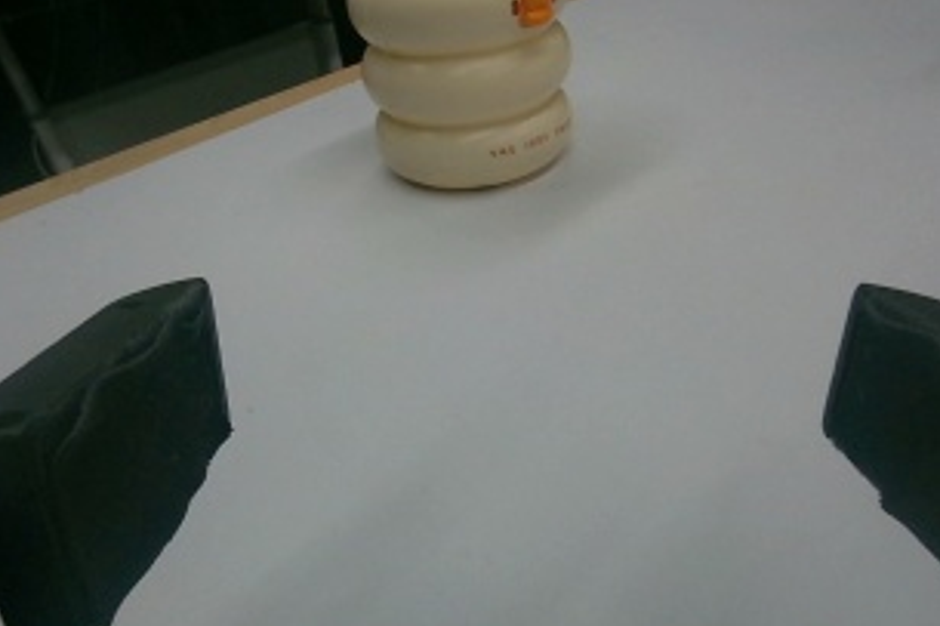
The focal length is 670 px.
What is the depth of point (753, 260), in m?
0.263
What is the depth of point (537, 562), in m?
0.168
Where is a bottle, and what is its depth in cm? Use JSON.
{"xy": [466, 57], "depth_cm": 29.1}
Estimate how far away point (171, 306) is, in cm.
8.5
